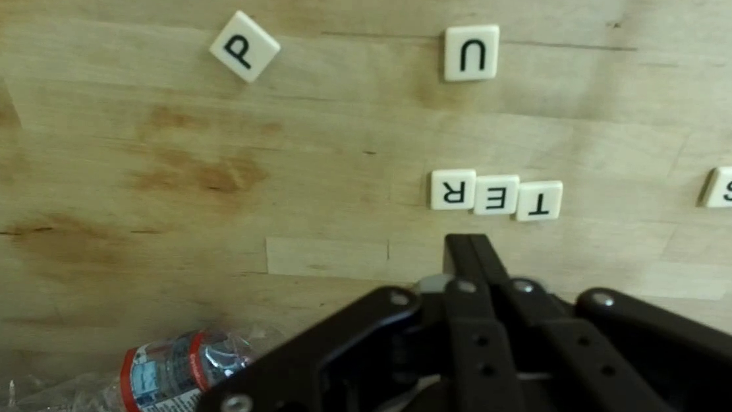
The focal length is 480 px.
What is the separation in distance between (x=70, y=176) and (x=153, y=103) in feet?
0.185

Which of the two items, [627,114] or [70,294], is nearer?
[627,114]

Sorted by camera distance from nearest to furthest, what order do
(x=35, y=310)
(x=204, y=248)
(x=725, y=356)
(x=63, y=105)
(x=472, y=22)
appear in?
(x=725, y=356)
(x=472, y=22)
(x=63, y=105)
(x=204, y=248)
(x=35, y=310)

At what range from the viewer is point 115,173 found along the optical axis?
0.696 feet

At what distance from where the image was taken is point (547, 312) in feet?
0.372

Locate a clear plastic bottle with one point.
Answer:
(162, 382)

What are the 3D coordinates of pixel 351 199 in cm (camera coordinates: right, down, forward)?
(-0.6, -0.3, 21.6)

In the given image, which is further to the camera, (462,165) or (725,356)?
(462,165)

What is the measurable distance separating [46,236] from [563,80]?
0.240 m

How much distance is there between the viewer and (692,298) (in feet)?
0.805

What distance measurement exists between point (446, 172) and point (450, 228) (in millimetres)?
31

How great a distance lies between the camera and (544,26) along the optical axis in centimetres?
17.2

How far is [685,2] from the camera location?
6.55 inches

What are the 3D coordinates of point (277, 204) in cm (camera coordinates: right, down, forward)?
(-4.0, -0.1, 21.9)

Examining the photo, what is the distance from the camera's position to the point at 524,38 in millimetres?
175

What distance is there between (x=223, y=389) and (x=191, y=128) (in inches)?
5.33

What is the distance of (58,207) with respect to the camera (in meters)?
0.224

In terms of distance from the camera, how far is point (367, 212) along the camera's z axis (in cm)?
22.0
